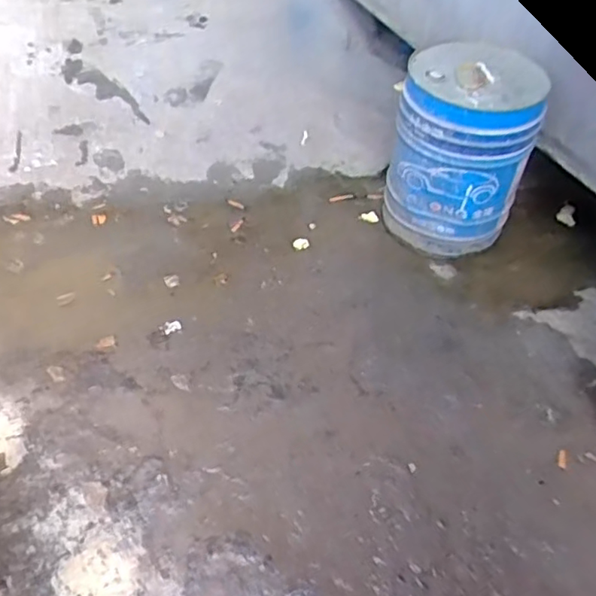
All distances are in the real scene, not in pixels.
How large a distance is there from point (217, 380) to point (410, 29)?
3.290ft

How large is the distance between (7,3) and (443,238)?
144.4cm

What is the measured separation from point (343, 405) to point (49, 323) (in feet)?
1.883

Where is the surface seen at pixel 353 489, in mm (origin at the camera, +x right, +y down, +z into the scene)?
(83, 289, 903)

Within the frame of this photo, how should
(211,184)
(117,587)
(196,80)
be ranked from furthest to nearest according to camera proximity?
(196,80) > (211,184) > (117,587)

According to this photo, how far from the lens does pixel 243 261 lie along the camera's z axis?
4.101 ft

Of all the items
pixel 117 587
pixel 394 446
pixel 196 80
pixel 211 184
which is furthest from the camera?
pixel 196 80

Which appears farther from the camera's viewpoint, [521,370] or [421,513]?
[521,370]

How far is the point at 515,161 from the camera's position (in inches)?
43.22

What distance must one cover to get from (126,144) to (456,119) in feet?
2.681

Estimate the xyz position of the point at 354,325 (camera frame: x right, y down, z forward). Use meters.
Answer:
(0.104, 0.051, 1.102)

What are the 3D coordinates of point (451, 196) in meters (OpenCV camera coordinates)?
(0.292, -0.192, 1.136)

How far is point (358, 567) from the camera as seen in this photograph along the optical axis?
0.832m

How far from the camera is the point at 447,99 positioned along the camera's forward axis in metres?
1.011

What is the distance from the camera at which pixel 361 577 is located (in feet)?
2.700

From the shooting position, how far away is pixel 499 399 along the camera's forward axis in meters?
1.007

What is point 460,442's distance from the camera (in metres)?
0.966

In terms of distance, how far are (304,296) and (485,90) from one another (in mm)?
494

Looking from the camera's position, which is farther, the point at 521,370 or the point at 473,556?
the point at 521,370

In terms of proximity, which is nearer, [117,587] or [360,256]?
[117,587]

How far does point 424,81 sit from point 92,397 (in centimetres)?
79.7

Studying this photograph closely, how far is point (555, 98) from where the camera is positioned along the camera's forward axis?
50.92 inches

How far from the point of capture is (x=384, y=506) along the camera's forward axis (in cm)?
88.7
